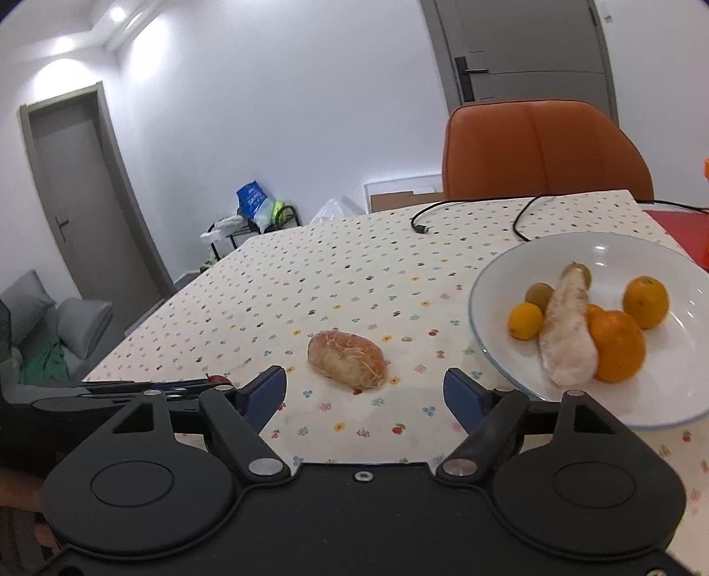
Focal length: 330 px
In this image, which is closer: the spot at pixel (441, 409) or the spot at pixel (545, 114)?
Answer:
The spot at pixel (441, 409).
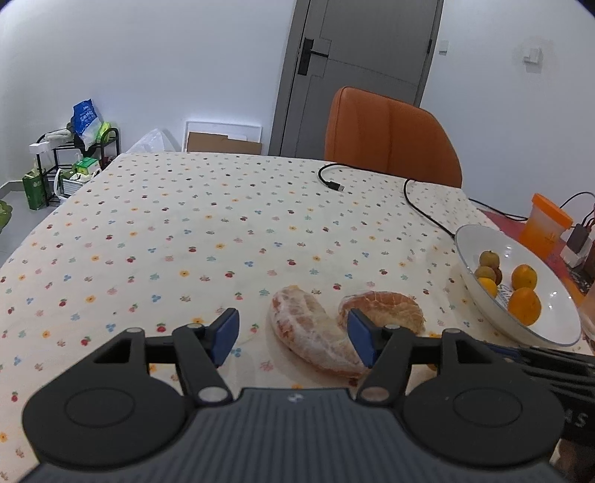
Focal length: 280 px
In this image, which is closer: the spot at pixel (406, 105) or the spot at pixel (339, 278)?
Answer:
The spot at pixel (339, 278).
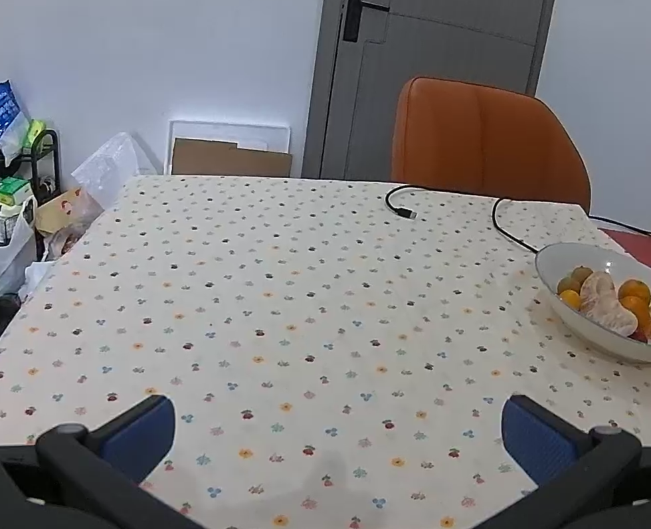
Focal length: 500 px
In this image, which is closer: the spot at pixel (537, 314) or the spot at pixel (122, 407)?
Answer:
The spot at pixel (122, 407).
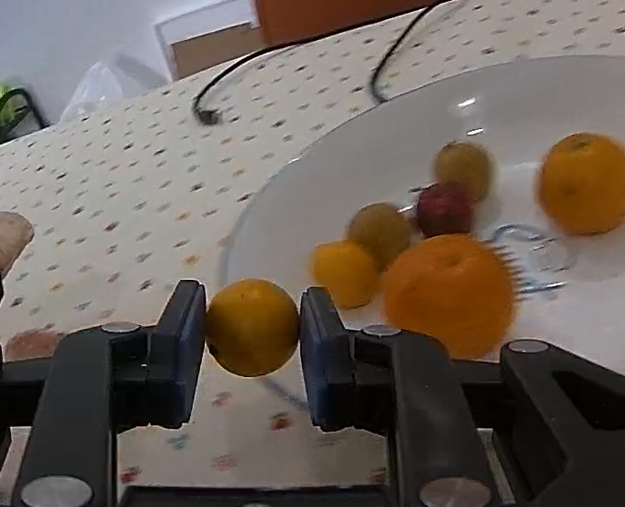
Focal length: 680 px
In this image, which is closer: the spot at pixel (315, 41) or the spot at pixel (237, 152)?
Answer:
The spot at pixel (237, 152).
